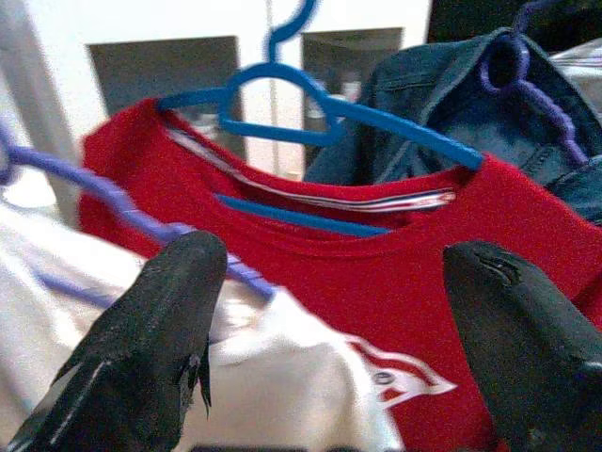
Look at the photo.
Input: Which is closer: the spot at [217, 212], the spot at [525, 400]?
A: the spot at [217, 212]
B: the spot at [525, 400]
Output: B
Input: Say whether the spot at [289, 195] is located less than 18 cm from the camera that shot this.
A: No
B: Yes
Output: A
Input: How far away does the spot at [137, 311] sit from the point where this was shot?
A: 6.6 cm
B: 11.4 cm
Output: A
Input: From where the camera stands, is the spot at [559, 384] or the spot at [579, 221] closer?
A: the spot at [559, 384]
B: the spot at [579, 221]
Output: A
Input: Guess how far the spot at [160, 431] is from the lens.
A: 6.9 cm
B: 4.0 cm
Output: A
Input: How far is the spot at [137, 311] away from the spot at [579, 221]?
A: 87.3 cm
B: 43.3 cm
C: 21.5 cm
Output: C
